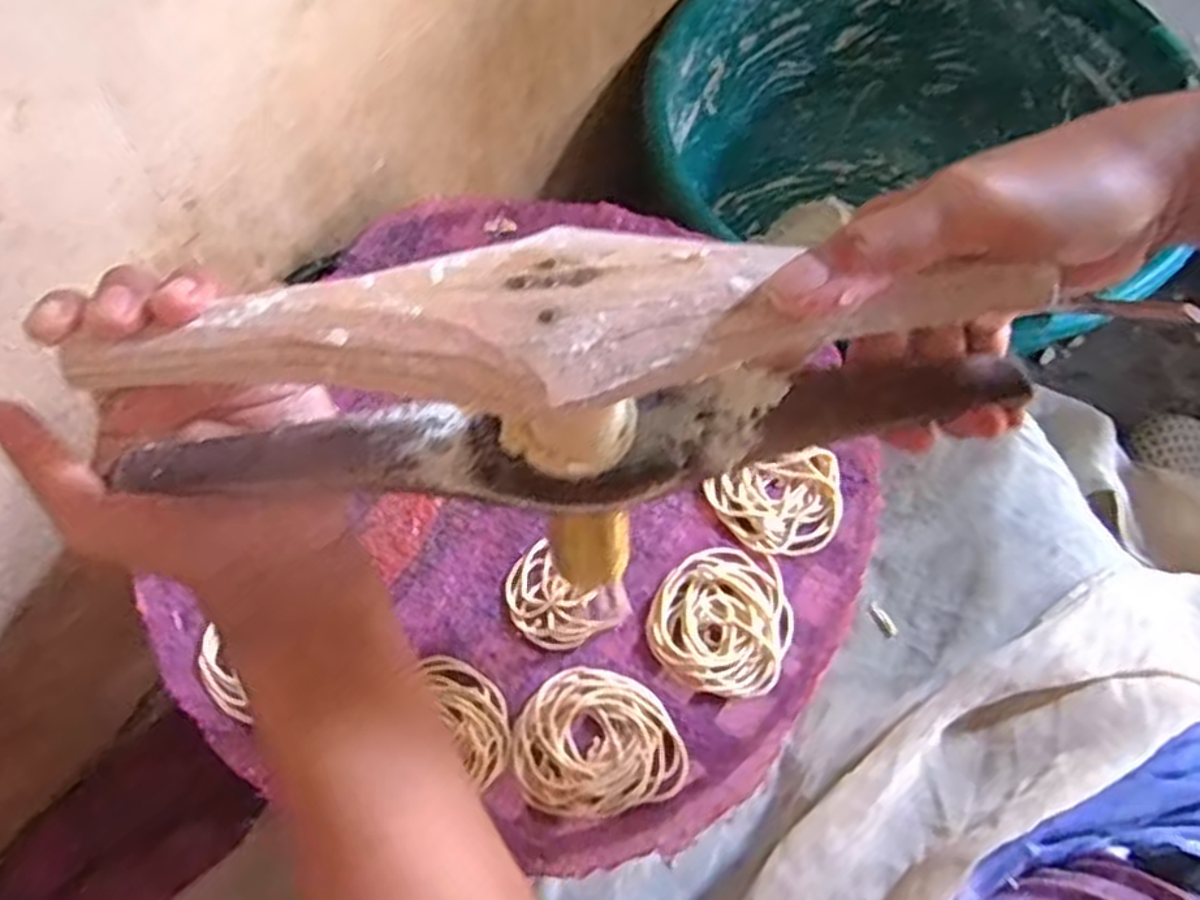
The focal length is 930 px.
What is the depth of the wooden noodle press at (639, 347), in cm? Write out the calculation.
Endpoints: (61, 353), (1057, 276)
Physical span ≈ 32.8 cm
Span in pixels = √((1057 - 61)² + (353 - 276)²) = 999 px
Distance from the camera = focal length × physical span / span in pixels = 930 × 32.8 / 999 = 30.5 cm
